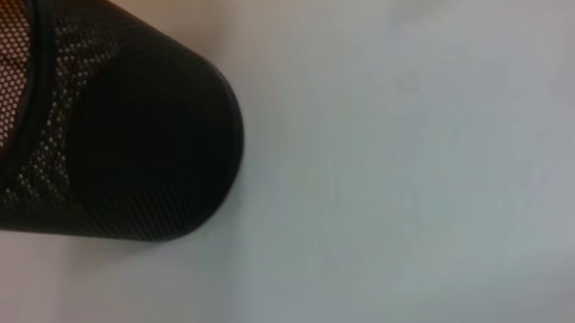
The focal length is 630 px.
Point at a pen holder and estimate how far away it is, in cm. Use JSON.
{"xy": [101, 146], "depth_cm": 17.7}
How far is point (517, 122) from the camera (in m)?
0.207
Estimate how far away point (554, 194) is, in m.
0.201
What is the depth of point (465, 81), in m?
0.214
